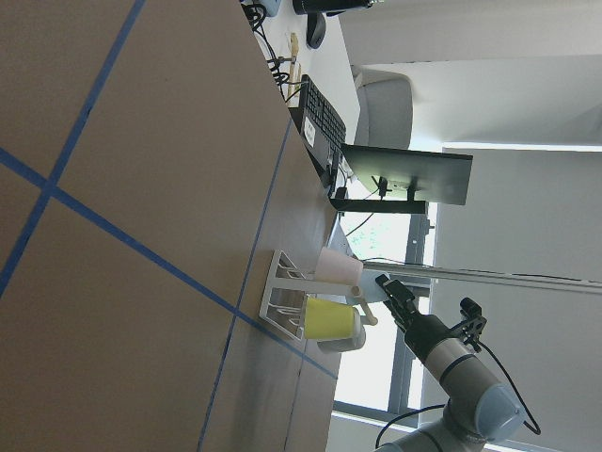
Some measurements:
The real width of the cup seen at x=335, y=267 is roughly three inches.
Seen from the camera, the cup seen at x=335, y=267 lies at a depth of thirty-two inches.
